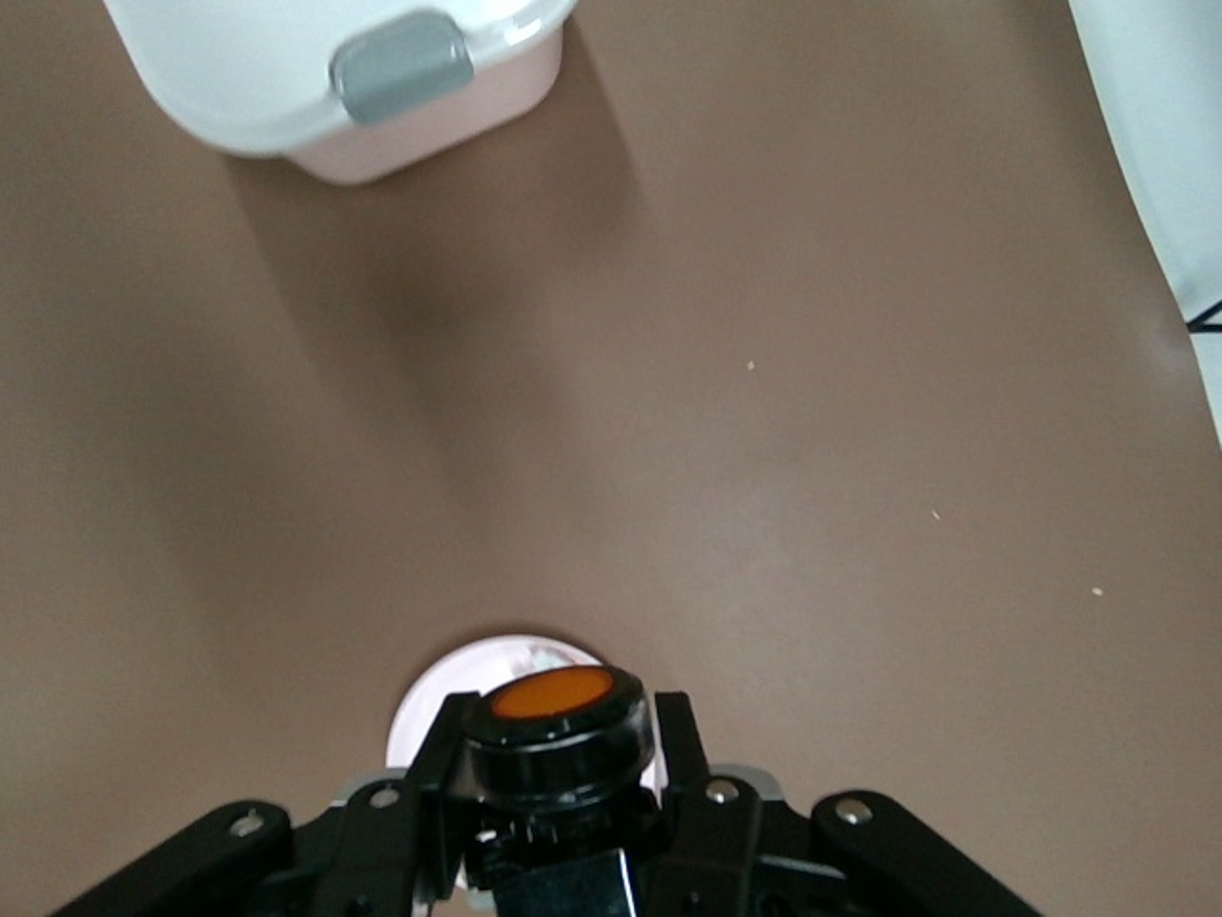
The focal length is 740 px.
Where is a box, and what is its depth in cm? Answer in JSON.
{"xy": [346, 86], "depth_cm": 34.9}
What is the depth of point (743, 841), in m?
0.102
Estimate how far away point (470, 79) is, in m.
0.362
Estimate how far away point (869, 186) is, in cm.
51.0
